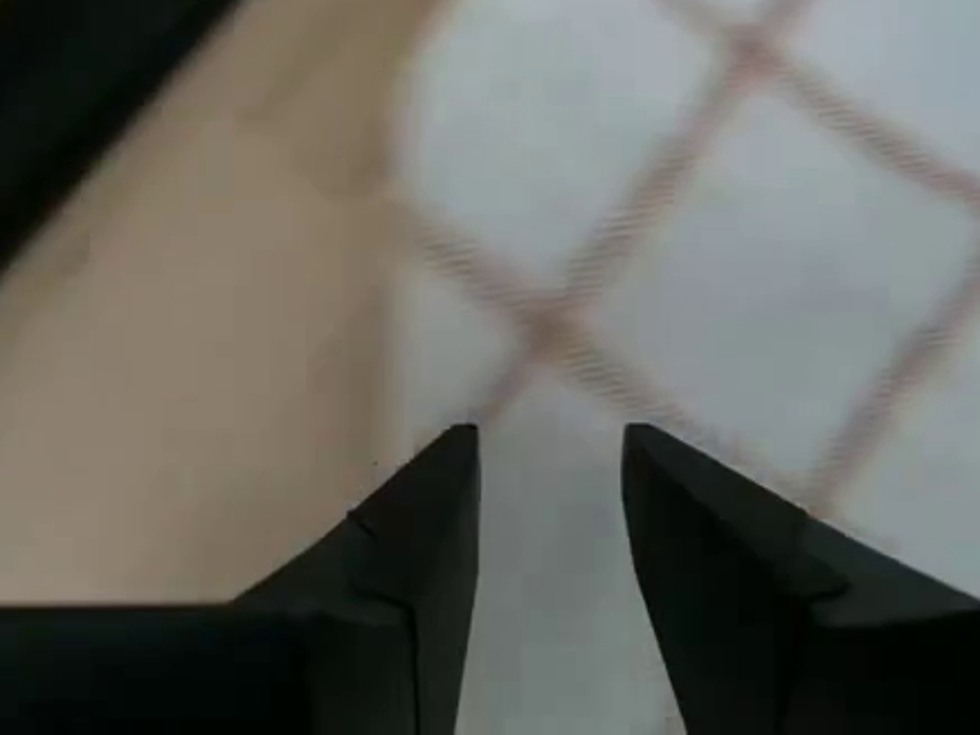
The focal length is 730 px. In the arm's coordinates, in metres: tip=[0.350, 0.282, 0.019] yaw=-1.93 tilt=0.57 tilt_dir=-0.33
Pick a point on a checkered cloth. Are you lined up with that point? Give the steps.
Checkered cloth: pixel (906, 180)
Where the gripper would land: (552, 470)
Error right in the image ≈ 0.068 m
Error up in the image ≈ 0.053 m
Image right, in the arm's axes = (cos(yaw), sin(yaw)) = (cos(-1.93), sin(-1.93)) = (-0.352, -0.936)
Image up, in the arm's axes = (-sin(yaw), cos(yaw)) = (0.936, -0.352)
Move = error right × image right + error up × image up = 0.068 × (-0.352, -0.936) + 0.053 × (0.936, -0.352) = (0.026, -0.082) m
New position = tip + move = (0.350, 0.282) + (0.026, -0.082) = (0.376, 0.200) m
Distance to move = √(0.026² + (-0.082)²) = 0.086 m
Lined up (within 0.02 m)? 0.086 ≥ 0.02, so no
